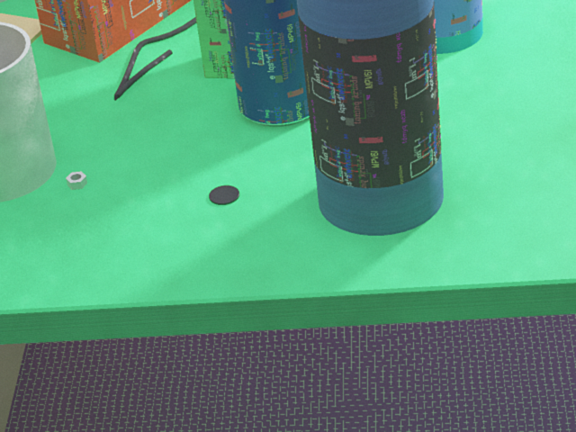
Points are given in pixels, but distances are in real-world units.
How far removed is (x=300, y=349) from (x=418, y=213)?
0.964 metres

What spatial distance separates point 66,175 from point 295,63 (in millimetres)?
188

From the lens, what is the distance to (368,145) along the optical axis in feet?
3.573

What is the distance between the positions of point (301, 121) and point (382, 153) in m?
0.172

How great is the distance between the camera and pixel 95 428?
1.998m

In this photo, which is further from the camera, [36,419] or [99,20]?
[36,419]

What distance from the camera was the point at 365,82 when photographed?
1.060 metres

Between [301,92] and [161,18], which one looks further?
[161,18]

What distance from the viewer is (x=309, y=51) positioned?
1073 mm

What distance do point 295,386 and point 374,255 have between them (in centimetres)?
92.6

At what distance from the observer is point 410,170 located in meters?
1.107

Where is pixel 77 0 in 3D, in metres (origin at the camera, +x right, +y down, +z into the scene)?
(-0.167, -0.172, 1.328)

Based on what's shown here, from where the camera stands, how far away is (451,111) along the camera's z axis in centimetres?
124.8

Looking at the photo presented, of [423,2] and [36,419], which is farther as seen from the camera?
[36,419]

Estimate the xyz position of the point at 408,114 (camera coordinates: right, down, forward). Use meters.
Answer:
(0.078, -0.066, 1.082)

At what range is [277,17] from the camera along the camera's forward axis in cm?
119.4

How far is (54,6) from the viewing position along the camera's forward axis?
1.352 m
